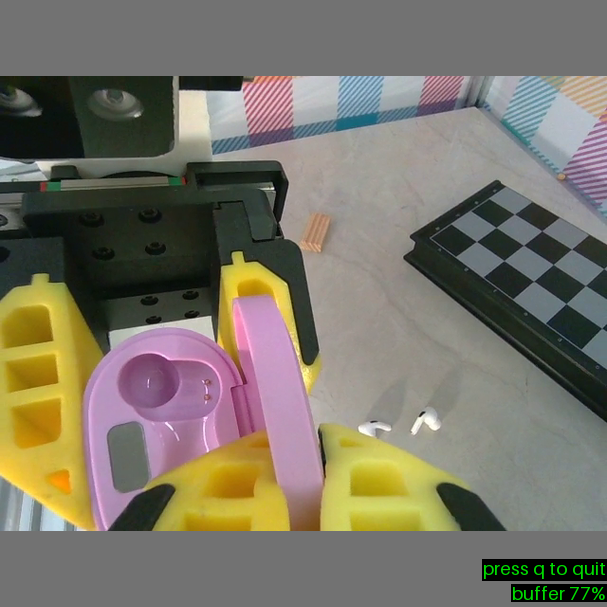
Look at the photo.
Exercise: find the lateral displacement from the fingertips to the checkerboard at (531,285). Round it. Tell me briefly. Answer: Something like 26 cm to the right.
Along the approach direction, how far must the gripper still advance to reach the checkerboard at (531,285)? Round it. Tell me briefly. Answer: Around 32 cm to go.
